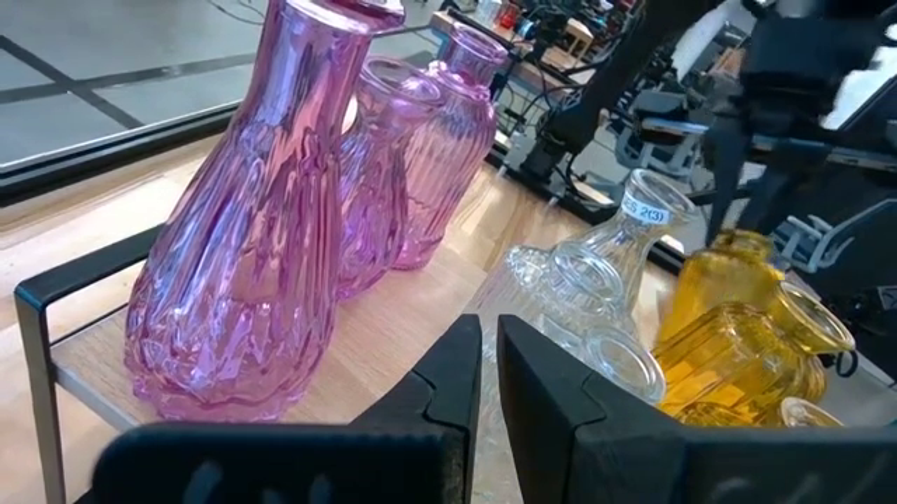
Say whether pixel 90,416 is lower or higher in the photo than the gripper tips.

Lower.

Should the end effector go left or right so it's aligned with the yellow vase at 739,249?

Right.

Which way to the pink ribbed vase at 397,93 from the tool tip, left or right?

Left.

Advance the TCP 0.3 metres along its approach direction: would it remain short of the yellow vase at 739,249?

Nope.

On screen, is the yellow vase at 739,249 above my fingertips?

Yep.

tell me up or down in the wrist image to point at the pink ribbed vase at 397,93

Up.

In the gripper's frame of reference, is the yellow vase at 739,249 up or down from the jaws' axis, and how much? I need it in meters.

Down: 0.042 metres.

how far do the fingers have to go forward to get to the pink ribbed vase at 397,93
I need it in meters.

0.088 metres.

